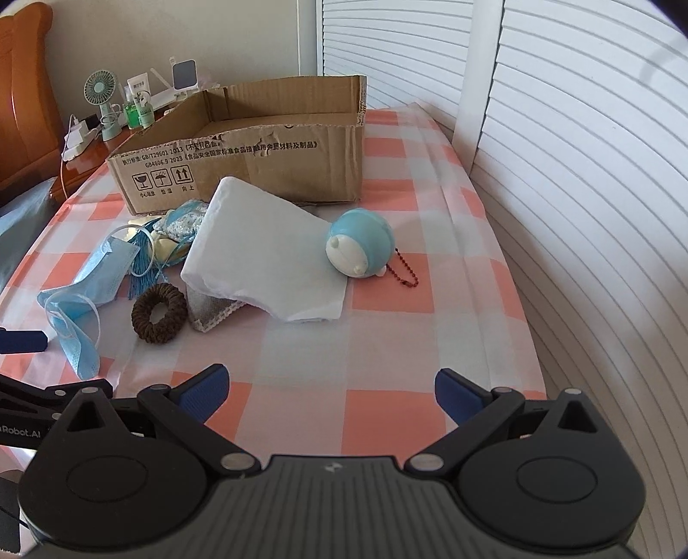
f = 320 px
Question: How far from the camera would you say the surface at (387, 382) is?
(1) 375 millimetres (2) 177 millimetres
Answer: (2) 177 millimetres

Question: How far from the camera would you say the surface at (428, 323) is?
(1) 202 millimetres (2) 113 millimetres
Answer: (1) 202 millimetres

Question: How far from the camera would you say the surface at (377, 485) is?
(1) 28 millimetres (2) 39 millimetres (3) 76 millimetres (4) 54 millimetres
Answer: (4) 54 millimetres

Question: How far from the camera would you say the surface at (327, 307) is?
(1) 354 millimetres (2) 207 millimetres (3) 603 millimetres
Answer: (2) 207 millimetres

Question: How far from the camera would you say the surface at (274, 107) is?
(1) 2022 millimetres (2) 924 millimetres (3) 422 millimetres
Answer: (3) 422 millimetres

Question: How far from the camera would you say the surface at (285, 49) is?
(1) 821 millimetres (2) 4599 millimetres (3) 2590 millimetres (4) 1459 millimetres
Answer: (1) 821 millimetres

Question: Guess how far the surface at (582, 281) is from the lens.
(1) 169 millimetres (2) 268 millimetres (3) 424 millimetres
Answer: (2) 268 millimetres

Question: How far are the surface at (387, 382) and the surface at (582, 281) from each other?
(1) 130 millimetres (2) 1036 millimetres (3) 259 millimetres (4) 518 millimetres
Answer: (3) 259 millimetres

